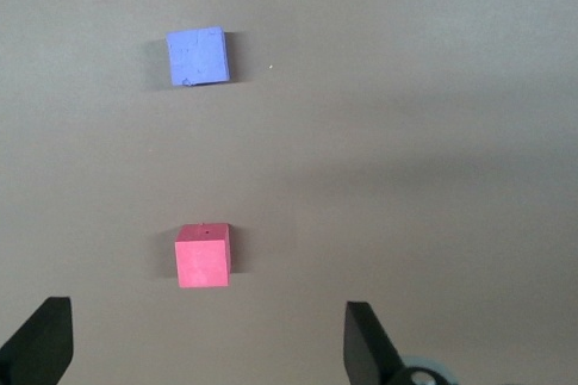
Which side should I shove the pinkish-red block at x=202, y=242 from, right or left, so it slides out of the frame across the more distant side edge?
Left.
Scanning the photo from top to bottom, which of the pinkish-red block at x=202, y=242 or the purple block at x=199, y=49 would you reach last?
The pinkish-red block.
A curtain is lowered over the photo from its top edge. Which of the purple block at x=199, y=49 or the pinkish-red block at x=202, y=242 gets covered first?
The purple block.
